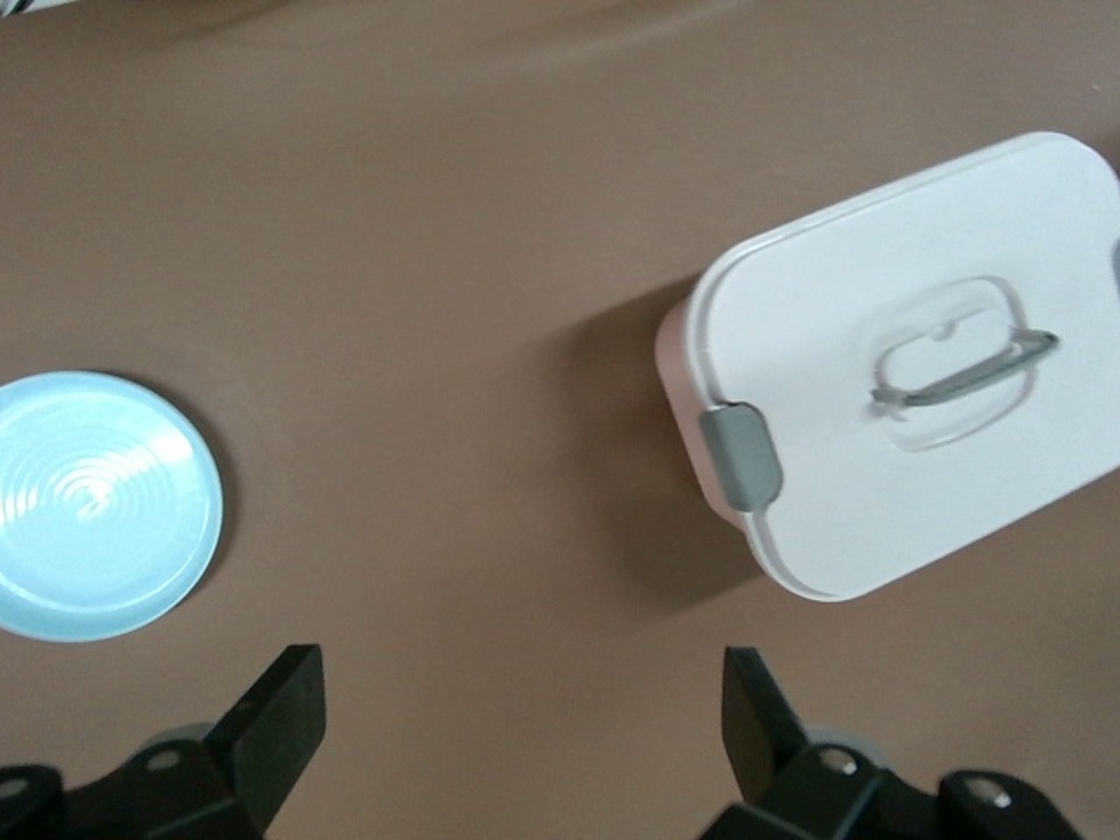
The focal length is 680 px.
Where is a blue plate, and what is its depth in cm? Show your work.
Position in the image: (111, 489)
Edge pixels: (111, 377), (111, 636)
Size in pixels = 636 − 377 = 259 px
Physical size ≈ 18.1 cm
Distance = focal length × physical size / size in pixels = 680 × 18.1 / 259 = 47.5 cm
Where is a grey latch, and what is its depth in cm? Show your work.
Position in the image: (741, 445)
Edge pixels: (726, 406), (763, 508)
Size in pixels = √((763 − 726)² + (508 − 406)²) = 109 px
Physical size ≈ 6.6 cm
Distance = focal length × physical size / size in pixels = 680 × 6.6 / 109 = 41.2 cm
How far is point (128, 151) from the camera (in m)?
0.469
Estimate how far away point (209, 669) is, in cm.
50.0
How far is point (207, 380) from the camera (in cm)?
48.8
